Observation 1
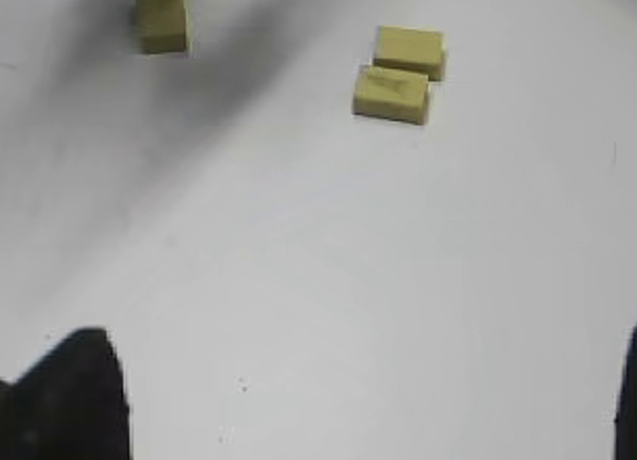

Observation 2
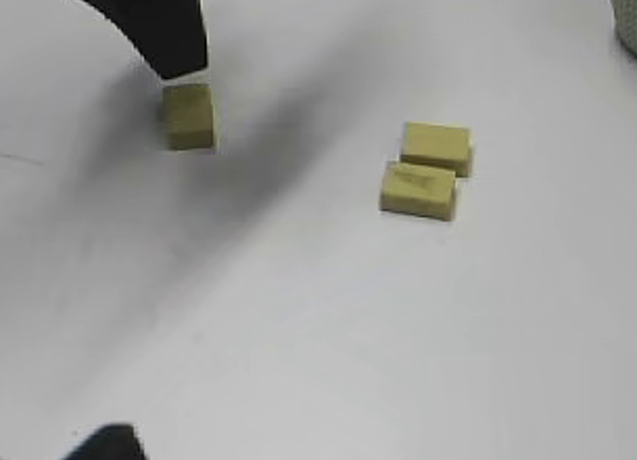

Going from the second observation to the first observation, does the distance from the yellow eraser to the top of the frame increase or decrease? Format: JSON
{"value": "decrease"}
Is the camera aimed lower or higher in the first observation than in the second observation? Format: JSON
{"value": "lower"}
